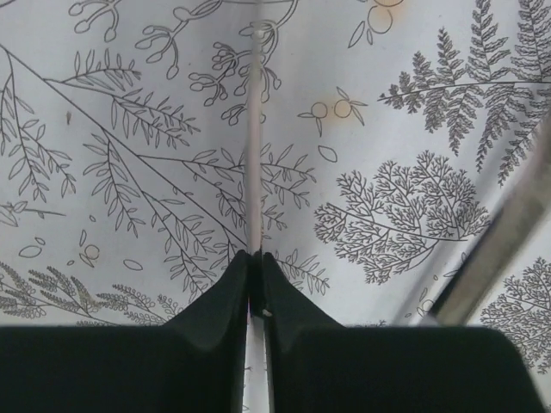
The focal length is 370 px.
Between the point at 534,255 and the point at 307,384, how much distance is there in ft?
0.578

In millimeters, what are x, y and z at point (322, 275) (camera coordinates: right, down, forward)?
(20, 30, 159)

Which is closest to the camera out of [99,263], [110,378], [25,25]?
[110,378]

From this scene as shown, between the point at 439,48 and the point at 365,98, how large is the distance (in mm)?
33

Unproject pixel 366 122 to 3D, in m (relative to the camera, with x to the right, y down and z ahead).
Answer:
(0.035, -0.032, 0.144)

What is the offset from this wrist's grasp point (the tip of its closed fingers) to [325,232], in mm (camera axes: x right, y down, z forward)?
(28, -9, 5)

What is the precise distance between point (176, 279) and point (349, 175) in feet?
0.269

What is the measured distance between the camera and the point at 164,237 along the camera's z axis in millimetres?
146

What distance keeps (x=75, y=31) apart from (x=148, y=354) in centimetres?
13.1

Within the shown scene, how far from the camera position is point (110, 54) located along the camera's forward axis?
0.415 ft

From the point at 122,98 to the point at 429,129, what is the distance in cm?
11.7

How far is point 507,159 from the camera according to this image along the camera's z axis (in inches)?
6.12

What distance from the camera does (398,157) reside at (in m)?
0.149

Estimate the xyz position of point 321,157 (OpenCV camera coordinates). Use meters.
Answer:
(0.018, -0.019, 0.145)

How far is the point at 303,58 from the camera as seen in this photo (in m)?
0.135

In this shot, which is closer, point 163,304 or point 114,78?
point 114,78

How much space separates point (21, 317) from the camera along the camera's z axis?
14.7cm

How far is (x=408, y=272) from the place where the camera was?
16.4 cm

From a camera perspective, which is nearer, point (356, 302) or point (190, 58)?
point (190, 58)

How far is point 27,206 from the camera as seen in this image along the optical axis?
13.6 cm

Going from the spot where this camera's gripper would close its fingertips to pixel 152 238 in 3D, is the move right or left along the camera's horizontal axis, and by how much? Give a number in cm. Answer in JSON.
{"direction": "left", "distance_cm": 4.1}

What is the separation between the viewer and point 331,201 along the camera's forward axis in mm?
151

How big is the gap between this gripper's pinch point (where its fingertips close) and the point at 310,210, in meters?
0.029

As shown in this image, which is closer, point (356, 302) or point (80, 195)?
point (80, 195)

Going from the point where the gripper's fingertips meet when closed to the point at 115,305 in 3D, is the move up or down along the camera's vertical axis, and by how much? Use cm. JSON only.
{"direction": "down", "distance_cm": 2.1}

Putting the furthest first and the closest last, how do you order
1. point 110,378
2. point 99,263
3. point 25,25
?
point 99,263 → point 25,25 → point 110,378

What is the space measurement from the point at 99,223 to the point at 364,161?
4.21 inches
